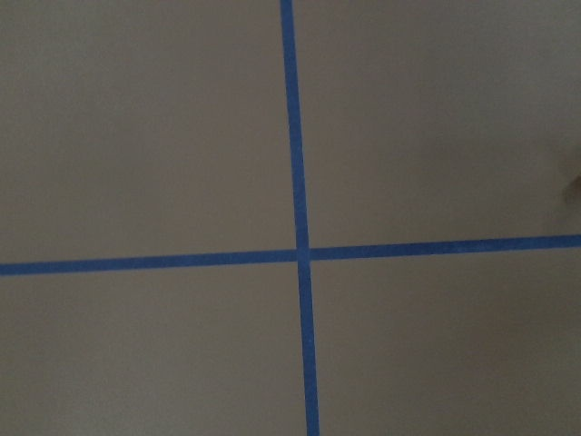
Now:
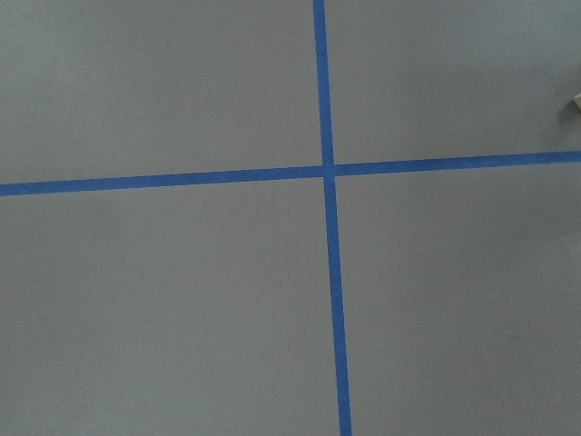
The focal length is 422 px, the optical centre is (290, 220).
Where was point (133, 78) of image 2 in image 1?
[96, 154]
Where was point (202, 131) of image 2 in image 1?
[168, 211]
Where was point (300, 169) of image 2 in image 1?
[273, 253]
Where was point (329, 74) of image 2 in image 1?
[304, 149]
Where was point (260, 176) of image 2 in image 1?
[230, 260]
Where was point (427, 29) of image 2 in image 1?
[414, 97]
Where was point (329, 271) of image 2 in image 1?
[303, 363]
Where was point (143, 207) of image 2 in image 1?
[107, 292]
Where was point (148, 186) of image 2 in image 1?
[112, 270]
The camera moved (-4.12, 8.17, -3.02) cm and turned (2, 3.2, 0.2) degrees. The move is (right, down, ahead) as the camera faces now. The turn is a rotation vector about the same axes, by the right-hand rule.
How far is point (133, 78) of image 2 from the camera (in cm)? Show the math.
In image 1: (96, 154)
Lens distortion: small
Corrected for the turn = (96, 154) rotated by (-2, -3.2, -0.2) degrees = (67, 168)
Disparity in y = 168 − 78 = 90 px
Pixels from centre = 168 − 220 = -52 px
Depth = (focal length × move down − pixels from centre × move ahead) / disparity = (422 × 8.17 − (-52) × (-3.02)) / 90 = (3447.74 − 157.04) / 90 = 3290.7 / 90 = 36.6 cm
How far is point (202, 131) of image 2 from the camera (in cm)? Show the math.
In image 1: (168, 211)
Lens distortion: small
Corrected for the turn = (168, 211) rotated by (-2, -3.2, -0.2) degrees = (142, 226)
Disparity in y = 226 − 131 = 95 px
Pixels from centre = 226 − 220 = 6 px
Depth = (focal length × move down − pixels from centre × move ahead) / disparity = (422 × 8.17 − 6 × (-3.02)) / 95 = (3447.74 − (-18.12)) / 95 = 3465.86 / 95 = 36.5 cm
